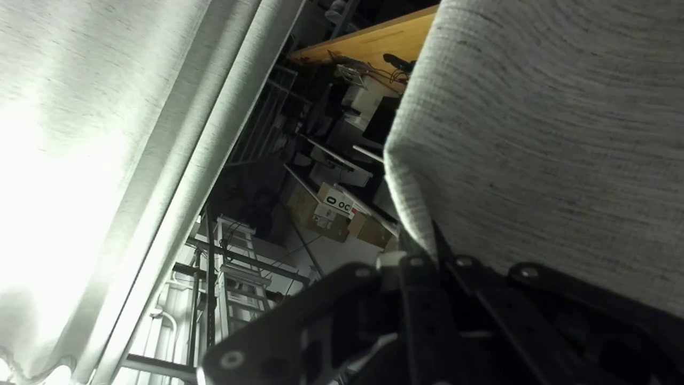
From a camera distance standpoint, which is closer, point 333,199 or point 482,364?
point 482,364

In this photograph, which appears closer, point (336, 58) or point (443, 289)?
point (443, 289)

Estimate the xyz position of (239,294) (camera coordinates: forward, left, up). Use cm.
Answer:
(267.2, 71.0, -69.4)

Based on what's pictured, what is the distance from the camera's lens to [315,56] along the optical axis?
11.187 feet

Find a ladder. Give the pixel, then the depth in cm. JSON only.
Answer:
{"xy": [243, 267], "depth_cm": 284.8}

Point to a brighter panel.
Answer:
(96,117)

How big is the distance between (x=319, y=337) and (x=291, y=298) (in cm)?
1.3

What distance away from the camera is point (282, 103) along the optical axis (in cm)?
423.8

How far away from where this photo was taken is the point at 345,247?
10.725ft

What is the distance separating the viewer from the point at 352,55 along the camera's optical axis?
2751 millimetres

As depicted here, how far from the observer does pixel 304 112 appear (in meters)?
4.333

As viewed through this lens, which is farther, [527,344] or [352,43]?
[352,43]

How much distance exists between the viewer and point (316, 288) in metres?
0.113

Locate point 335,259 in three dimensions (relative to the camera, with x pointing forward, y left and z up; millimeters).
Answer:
(3316, 64, -558)

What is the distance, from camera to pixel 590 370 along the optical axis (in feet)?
0.243

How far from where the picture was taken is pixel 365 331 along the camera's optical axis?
124mm

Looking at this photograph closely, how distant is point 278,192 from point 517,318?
14.634 ft

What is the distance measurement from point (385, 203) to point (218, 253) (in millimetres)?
1271

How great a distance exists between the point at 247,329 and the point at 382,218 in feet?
6.970
